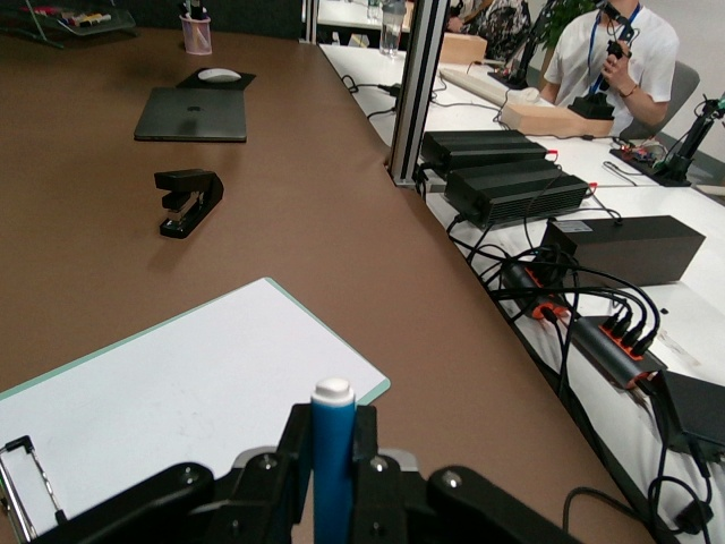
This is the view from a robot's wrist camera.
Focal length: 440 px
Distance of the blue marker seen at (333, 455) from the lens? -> 14.1 cm
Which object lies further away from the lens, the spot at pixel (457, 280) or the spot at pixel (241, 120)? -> The spot at pixel (241, 120)
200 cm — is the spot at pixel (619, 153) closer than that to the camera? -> Yes
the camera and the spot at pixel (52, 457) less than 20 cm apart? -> No
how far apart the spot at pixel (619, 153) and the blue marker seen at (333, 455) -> 126.0 cm
